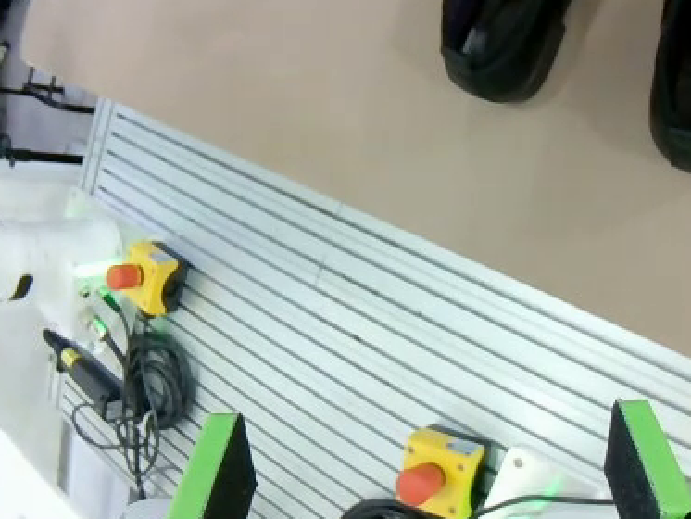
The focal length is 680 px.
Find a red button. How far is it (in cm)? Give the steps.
Position in the image: (421, 481)
Endpoints: (399, 494), (442, 472)
Size in the image = √((442 - 399)² + (494 - 472)²) = 48 px
True size ≈ 4.7 cm
Depth = focal length × true size / size in the image = 680 × 4.7 / 48 = 66.6 cm
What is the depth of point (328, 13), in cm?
60.9
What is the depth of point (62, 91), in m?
2.269
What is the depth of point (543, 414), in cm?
65.3
